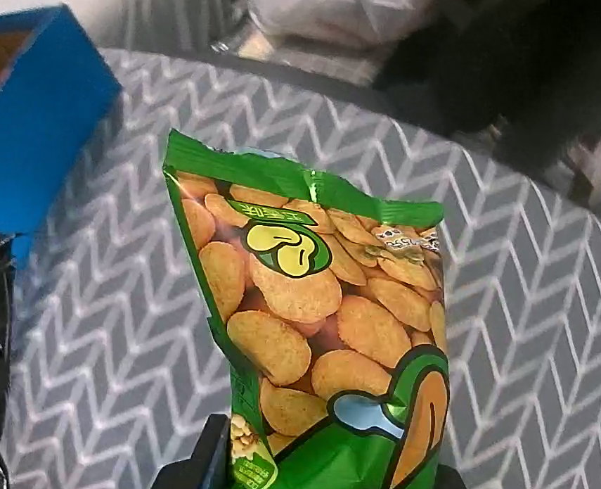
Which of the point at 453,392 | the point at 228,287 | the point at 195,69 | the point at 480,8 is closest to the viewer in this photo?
the point at 228,287

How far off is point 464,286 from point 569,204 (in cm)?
10.9

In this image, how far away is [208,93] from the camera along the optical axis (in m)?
0.335

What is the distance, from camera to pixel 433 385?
8.3 cm

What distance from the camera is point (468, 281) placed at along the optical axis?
0.851 ft

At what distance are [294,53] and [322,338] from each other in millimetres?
578

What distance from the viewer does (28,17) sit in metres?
0.264

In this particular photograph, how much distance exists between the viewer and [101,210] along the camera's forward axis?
12.08 inches

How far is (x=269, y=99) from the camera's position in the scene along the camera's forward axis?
12.82 inches

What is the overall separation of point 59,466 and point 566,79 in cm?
59.3

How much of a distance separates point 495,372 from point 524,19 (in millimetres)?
285

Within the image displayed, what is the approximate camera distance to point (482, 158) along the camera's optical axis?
290mm

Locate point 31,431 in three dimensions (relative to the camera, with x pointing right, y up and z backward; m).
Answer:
(-0.201, -0.127, -0.250)

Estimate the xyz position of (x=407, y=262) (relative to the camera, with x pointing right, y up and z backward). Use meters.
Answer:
(0.025, -0.004, -0.099)

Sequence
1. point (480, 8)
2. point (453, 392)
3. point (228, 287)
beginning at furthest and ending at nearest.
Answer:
point (480, 8) → point (453, 392) → point (228, 287)

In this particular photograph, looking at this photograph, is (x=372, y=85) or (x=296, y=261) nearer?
(x=296, y=261)

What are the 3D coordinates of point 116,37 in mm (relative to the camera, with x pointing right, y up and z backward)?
(-445, 527, -911)

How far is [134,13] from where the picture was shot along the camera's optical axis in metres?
0.925

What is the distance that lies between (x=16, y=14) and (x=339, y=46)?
0.435m

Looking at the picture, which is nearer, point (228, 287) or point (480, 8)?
point (228, 287)

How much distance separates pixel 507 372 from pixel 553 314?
0.169 ft

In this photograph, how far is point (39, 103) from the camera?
0.265 meters

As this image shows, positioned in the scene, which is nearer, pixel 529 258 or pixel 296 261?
pixel 296 261
